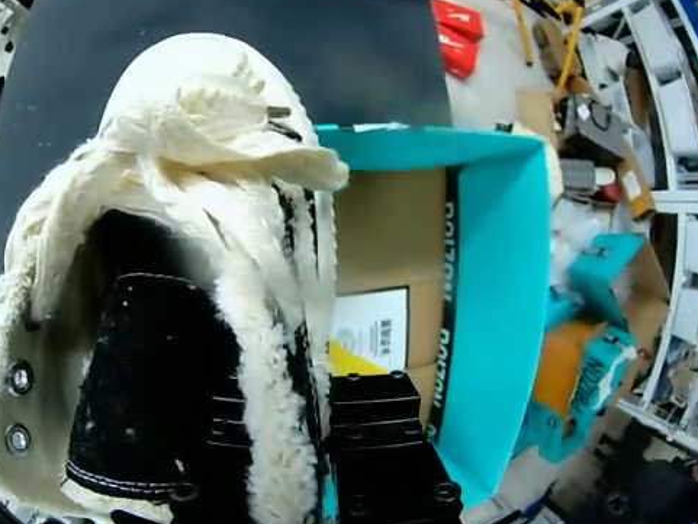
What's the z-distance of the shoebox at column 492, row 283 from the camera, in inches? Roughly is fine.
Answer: 11 inches
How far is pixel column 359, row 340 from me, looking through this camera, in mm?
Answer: 357 millimetres
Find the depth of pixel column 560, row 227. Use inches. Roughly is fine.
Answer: 44 inches
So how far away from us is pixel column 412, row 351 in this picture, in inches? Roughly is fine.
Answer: 15 inches
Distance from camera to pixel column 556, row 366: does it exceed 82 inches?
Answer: Nope
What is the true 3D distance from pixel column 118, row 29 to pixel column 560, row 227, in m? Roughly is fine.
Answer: 1.55 metres
